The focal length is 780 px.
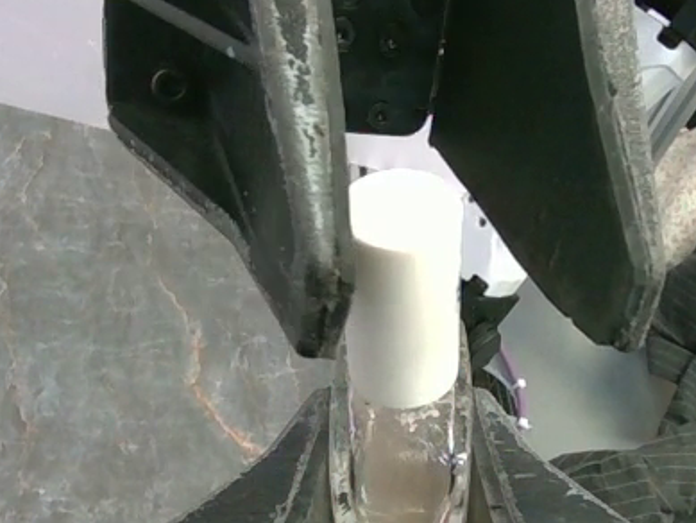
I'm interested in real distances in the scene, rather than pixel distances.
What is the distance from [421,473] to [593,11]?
0.07 m

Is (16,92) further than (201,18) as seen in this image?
Yes

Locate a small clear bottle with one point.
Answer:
[403, 475]

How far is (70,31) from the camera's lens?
747 millimetres

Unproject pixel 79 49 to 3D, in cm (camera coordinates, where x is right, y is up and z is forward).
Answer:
(-24.9, 19.7, 75.6)

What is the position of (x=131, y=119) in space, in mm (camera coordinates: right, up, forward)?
(-36, 23, 133)

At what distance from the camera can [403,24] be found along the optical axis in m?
0.15

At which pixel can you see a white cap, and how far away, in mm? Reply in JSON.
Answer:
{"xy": [407, 287], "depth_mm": 94}

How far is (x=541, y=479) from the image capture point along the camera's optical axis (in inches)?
3.76

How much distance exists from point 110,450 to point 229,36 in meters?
0.45

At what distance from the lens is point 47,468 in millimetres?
492

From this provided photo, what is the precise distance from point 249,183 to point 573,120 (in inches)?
1.71

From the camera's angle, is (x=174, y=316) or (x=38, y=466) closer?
(x=38, y=466)

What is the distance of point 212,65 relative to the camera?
0.13 metres

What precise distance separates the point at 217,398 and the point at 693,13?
400 millimetres

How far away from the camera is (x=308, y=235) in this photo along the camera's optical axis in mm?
81

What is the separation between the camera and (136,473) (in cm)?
50.6

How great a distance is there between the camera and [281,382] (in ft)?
1.96

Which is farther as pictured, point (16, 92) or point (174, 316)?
point (16, 92)
